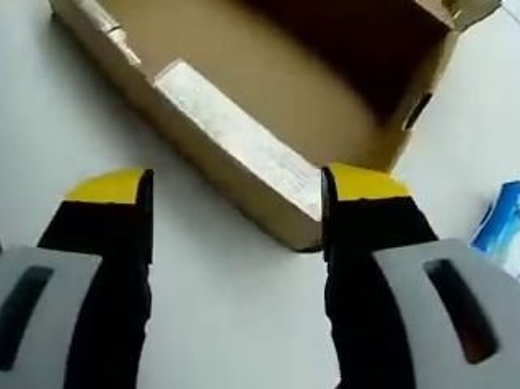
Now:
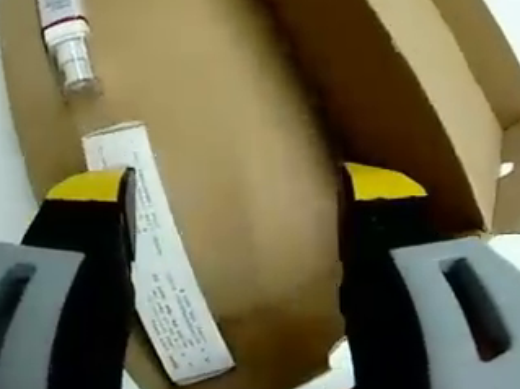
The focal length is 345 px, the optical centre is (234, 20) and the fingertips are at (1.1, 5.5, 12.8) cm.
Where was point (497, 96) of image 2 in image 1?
out of view
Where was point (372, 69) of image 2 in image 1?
out of view
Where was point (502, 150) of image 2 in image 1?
[454, 13]
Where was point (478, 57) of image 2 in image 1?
out of view
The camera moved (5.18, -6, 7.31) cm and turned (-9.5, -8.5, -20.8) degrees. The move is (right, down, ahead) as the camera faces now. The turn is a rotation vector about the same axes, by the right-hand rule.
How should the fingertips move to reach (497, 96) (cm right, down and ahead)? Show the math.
Same point in image 1: out of view, so can't triangulate
Estimated depth ≈ 21.0 cm
Right of the camera ≈ 21.0 cm
Down from the camera ≈ 6.1 cm
Offset = (right, down, depth) − fingertips = (21.0, 6.1, 21.0) − (1.1, 5.5, 12.8) = (19.9, 0.6, 8.2) cm
Between the fingers? no
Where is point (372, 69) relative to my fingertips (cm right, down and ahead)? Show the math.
Same point in image 1: out of view, so can't triangulate
Estimated depth ≈ 15.7 cm
Right of the camera ≈ 6.7 cm
Down from the camera ≈ 2.4 cm
Offset = (right, down, depth) − fingertips = (6.7, 2.4, 15.7) − (1.1, 5.5, 12.8) = (5.6, -3.1, 2.9) cm
Between the fingers? no
